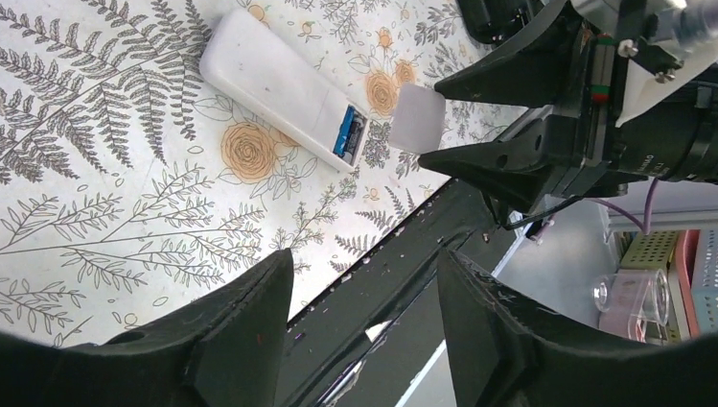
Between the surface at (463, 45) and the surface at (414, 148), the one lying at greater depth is the surface at (463, 45).
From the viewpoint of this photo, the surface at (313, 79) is 29.6 cm away.
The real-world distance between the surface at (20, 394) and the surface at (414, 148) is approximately 24.8 cm.
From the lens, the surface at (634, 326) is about 65.5 cm away.
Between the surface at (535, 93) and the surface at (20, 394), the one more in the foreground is the surface at (20, 394).
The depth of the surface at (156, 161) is 23.6 cm.
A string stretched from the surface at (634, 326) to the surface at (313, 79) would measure 67.1 cm.
